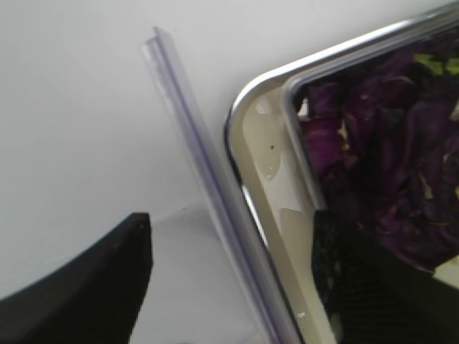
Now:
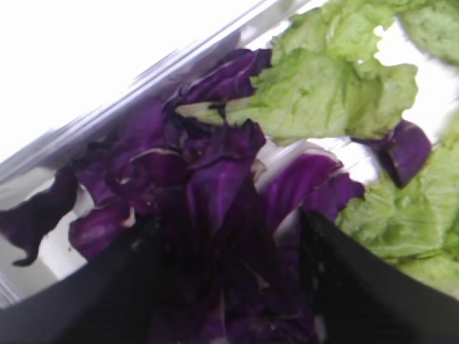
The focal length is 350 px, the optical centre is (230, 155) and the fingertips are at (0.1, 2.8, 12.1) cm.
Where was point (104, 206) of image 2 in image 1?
[323, 116]
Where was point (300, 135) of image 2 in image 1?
out of view
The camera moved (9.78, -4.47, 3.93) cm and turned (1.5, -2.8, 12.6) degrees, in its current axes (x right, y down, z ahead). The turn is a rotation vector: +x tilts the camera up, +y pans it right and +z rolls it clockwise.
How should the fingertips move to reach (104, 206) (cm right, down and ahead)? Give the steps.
In image 1: (323, 116)
Lens distortion: small
With the camera's turn undone = (323, 116) rotated by (-1.5, 2.8, -12.6) degrees = (331, 103)
Parallax in x = 331 - 104 = 227 px
Pixels from centre = 331 - 230 = 101 px
Depth = (focal length × move right - pixels from centre × move ahead) / parallax = (350 × 9.78 - 101 × 3.93) / 227 = (3423 - 396.93) / 227 = 3026.07 / 227 = 13.3 cm
Right of the camera = (x - centre x) × depth / focal length = (104 - 230) × 13.3 / 350 = -4.8 cm
Down from the camera = (y - centre y) × depth / focal length = (206 - 155) × 13.3 / 350 = 1.9 cm
From the fingertips = (right, down, depth) - fingertips = (-4.8, 1.9, 13.3) - (0.1, 2.8, 12.1) = (-4.9, -0.9, 1.2) cm
Is that point where the fingertips would close? maybe
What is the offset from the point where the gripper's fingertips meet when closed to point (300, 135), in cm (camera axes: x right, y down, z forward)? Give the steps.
In image 1: out of view, so can't triangulate
Estimated depth ≈ 13.0 cm
Right of the camera = (x - centre x) × depth / focal length = (300 - 230) × 13.0 / 350 = 2.6 cm
Down from the camera = (y - centre y) × depth / focal length = (135 - 155) × 13.0 / 350 = -0.7 cm
From the fingertips = (right, down, depth) - fingertips = (2.6, -0.7, 13.0) - (0.1, 2.8, 12.1) = (2.5, -3.5, 0.9) cm
Is that point where the fingertips would close? no
